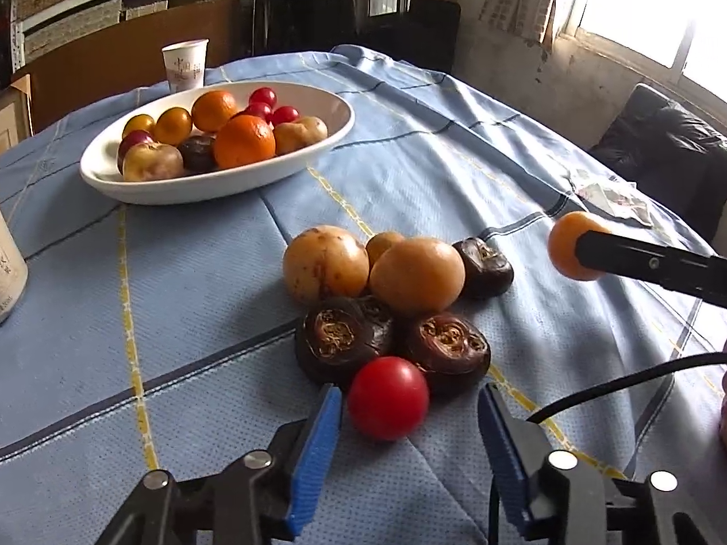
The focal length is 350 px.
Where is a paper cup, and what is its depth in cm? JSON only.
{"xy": [185, 58], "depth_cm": 33.0}
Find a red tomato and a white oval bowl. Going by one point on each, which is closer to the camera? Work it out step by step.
Red tomato: pixel (389, 395), depth: about 12.3 cm
White oval bowl: pixel (313, 102), depth: about 32.2 cm
Depths: 12.3 < 32.2
Answer: red tomato
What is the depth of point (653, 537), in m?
0.047
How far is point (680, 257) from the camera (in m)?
0.119
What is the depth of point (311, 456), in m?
0.080
